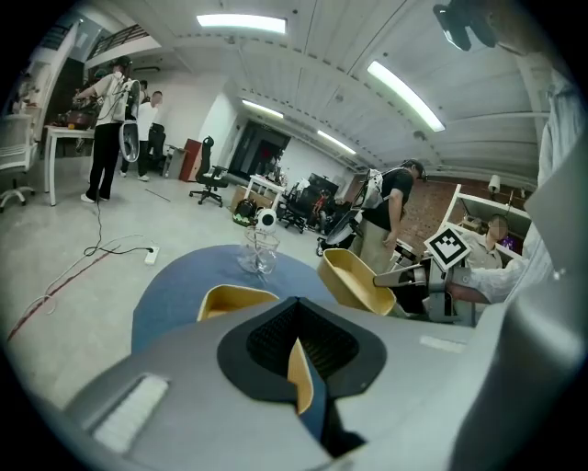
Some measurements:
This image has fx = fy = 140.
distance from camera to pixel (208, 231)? Its depth is about 149 cm.
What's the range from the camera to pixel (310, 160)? 447 cm or so.
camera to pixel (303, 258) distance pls Approximately 203 cm.
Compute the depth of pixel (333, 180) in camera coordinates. Estimated at 472 cm.
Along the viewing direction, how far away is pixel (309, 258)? 215 cm from the camera.
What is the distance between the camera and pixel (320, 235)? Depth: 359 cm.
